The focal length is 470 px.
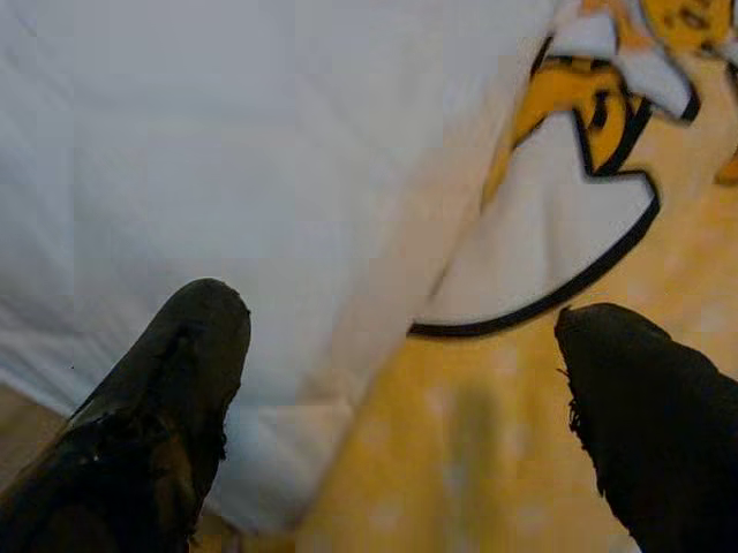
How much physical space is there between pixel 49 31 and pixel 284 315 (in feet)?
0.45

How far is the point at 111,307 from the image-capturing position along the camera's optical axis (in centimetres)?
17.2

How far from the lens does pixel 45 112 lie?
0.558 feet

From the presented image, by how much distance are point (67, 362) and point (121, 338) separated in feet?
0.09

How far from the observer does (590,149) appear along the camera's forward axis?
189 mm

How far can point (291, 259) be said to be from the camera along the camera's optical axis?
18.1 centimetres

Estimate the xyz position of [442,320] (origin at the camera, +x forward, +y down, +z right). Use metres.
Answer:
(0.176, 0.018, 0.027)

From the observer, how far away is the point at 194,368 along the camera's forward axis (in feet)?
0.24

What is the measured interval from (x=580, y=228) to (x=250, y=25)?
0.16m

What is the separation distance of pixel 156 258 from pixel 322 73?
0.360 ft

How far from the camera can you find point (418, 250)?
0.655 feet

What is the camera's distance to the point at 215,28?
198 mm

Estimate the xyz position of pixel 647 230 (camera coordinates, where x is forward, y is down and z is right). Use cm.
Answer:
(18.0, -1.6, 10.7)

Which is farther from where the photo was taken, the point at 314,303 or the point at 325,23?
the point at 325,23

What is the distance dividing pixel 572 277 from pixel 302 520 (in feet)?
0.45

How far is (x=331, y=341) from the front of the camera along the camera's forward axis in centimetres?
18.2

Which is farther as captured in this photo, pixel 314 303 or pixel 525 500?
pixel 314 303

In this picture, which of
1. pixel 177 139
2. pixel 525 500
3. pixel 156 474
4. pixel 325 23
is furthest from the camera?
pixel 325 23

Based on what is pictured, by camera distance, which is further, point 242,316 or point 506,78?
point 506,78

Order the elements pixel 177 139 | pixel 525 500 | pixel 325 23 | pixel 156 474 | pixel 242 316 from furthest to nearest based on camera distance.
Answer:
pixel 325 23 > pixel 177 139 > pixel 525 500 > pixel 242 316 > pixel 156 474

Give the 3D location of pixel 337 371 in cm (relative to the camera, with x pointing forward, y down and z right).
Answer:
(18.2, 3.8, -1.2)

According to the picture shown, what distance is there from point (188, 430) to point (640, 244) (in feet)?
0.57

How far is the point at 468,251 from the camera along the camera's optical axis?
0.18 metres
